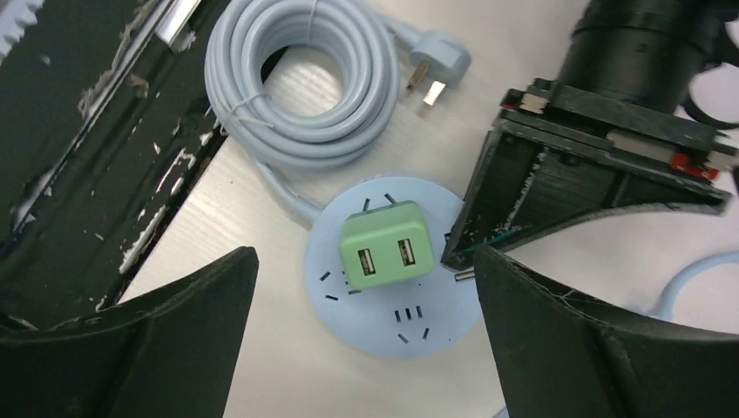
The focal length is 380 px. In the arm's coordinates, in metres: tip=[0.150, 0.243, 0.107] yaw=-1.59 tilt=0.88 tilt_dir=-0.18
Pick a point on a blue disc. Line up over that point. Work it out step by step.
Blue disc: pixel (401, 320)
Where the gripper would land: (352, 244)
Error right in the image ≈ 0.035 m
Error up in the image ≈ -0.050 m
Image right, in the arm's axes = (cos(yaw), sin(yaw)) = (cos(-1.59), sin(-1.59)) = (-0.019, -1.000)
Image up, in the arm's axes = (-sin(yaw), cos(yaw)) = (1.000, -0.019)
Move = error right × image right + error up × image up = 0.035 × (-0.019, -1.000) + (-0.050) × (1.000, -0.019) = (-0.051, -0.034) m
New position = tip + move = (0.150, 0.243) + (-0.051, -0.034) = (0.099, 0.209) m
Distance to move = √((-0.051)² + (-0.034)²) = 0.061 m
Lined up already (within 0.02 m)? 0.061 ≥ 0.02, so no
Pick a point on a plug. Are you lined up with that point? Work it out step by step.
Plug: pixel (386, 252)
Where the gripper would land: (352, 244)
Error right in the image ≈ 0.015 m
Error up in the image ≈ -0.004 m
Image right, in the arm's axes = (cos(yaw), sin(yaw)) = (cos(-1.59), sin(-1.59)) = (-0.019, -1.000)
Image up, in the arm's axes = (-sin(yaw), cos(yaw)) = (1.000, -0.019)
Move = error right × image right + error up × image up = 0.015 × (-0.019, -1.000) + (-0.004) × (1.000, -0.019) = (-0.004, -0.015) m
New position = tip + move = (0.150, 0.243) + (-0.004, -0.015) = (0.146, 0.228) m
Distance to move = √((-0.004)² + (-0.015)²) = 0.016 m
Lined up (within 0.02 m)? 0.016 < 0.02, so yes
